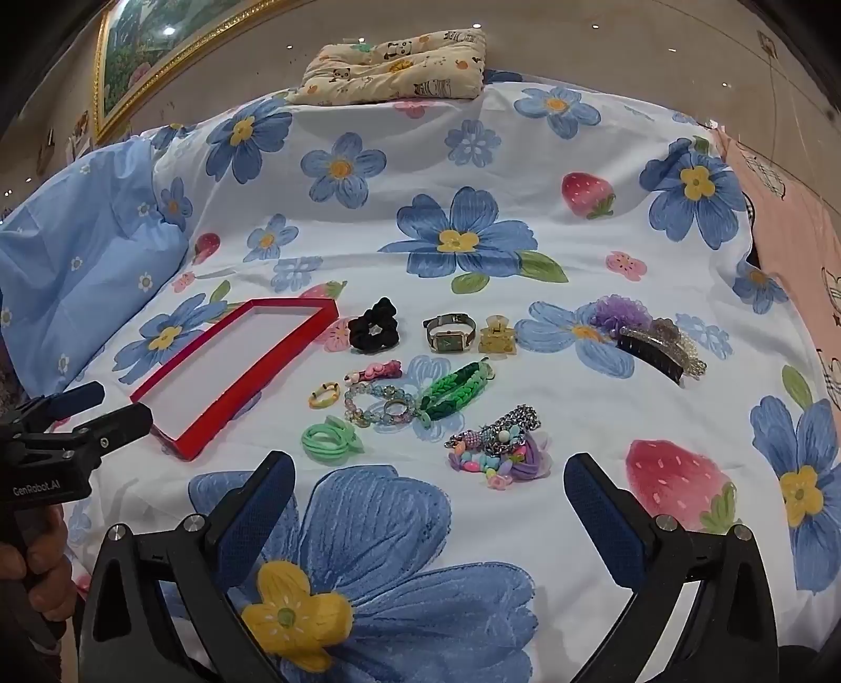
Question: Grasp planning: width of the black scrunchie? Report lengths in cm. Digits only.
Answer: 5.9

